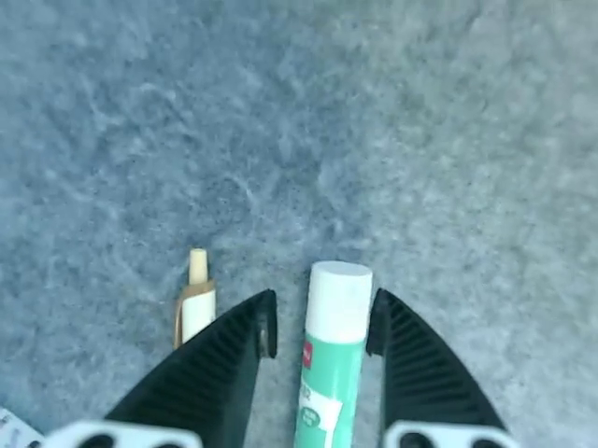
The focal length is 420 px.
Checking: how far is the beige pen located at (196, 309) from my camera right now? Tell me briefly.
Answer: 5.5 inches.
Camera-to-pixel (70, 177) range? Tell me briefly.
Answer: I'd say 5.5 inches.
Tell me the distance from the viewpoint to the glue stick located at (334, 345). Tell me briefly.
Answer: Roughly 5.3 inches from the viewpoint.
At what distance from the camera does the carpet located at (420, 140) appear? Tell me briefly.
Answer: I'd say 5.7 inches.
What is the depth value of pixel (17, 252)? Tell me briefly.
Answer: It's about 5.6 inches away.
